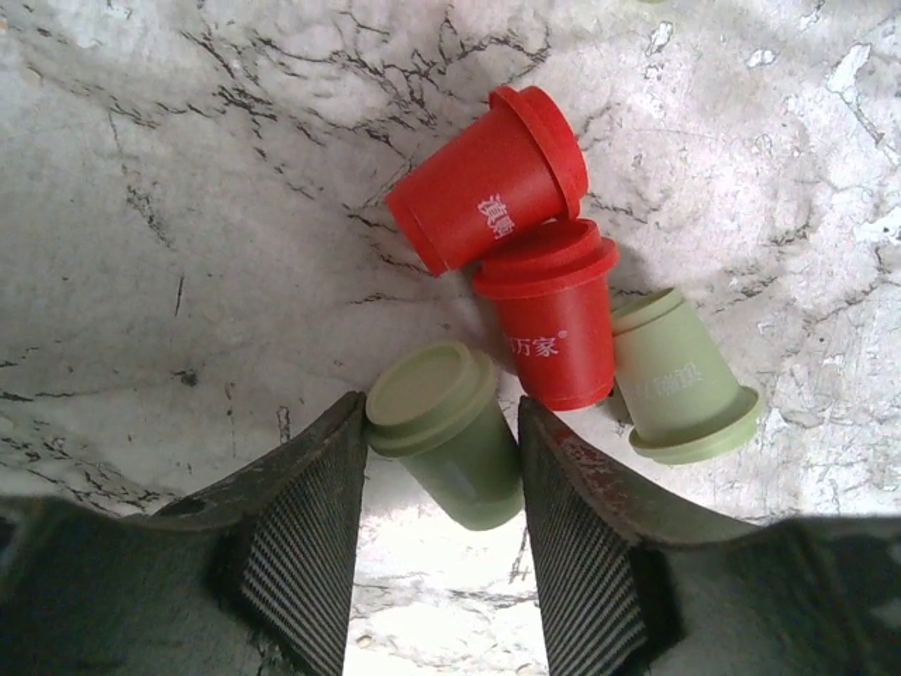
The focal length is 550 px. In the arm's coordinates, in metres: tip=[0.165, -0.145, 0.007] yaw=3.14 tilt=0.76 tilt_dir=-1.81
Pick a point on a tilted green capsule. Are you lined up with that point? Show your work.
Tilted green capsule: pixel (451, 438)
Going straight down, the gripper lands at: (426, 406)
Error right in the picture ≈ 0.001 m
Error up in the picture ≈ 0.000 m
Picture right, in the arm's axes = (cos(yaw), sin(yaw)) = (cos(3.14), sin(3.14)) = (-1.000, 0.002)
Picture up, in the arm's axes = (-sin(yaw), cos(yaw)) = (-0.002, -1.000)
Move = error right × picture right + error up × picture up = 0.001 × (-1.000, 0.002) + 0.000 × (-0.002, -1.000) = (-0.001, 0.000) m
New position = tip + move = (0.165, -0.145) + (-0.001, 0.000) = (0.164, -0.145) m
Distance to move = √((-0.001)² + 0.000²) = 0.001 m
Lined up (within 0.02 m)? 0.001 < 0.02, so yes
